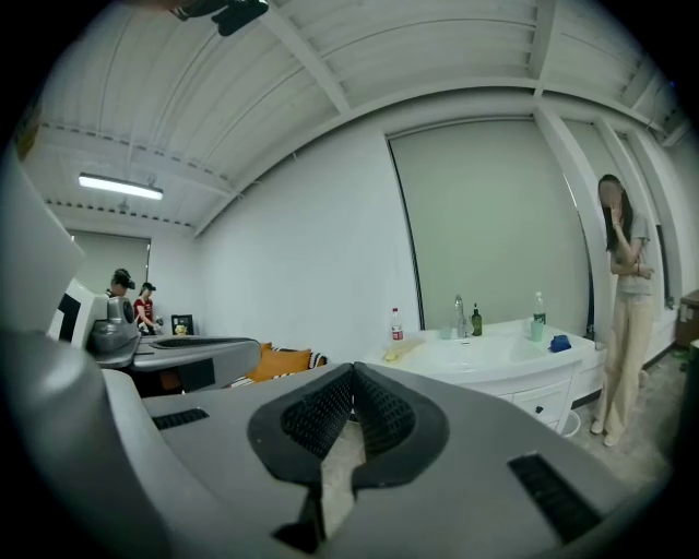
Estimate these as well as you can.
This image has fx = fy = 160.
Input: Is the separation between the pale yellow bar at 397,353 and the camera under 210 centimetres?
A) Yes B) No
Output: A)
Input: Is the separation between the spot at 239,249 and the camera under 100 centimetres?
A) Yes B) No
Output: B)
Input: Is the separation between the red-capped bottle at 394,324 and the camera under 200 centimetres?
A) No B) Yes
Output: B)
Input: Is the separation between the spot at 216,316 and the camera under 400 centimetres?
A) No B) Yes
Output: B)
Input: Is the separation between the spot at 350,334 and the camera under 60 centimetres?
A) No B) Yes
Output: A)
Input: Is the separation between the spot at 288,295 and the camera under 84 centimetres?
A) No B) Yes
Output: A)
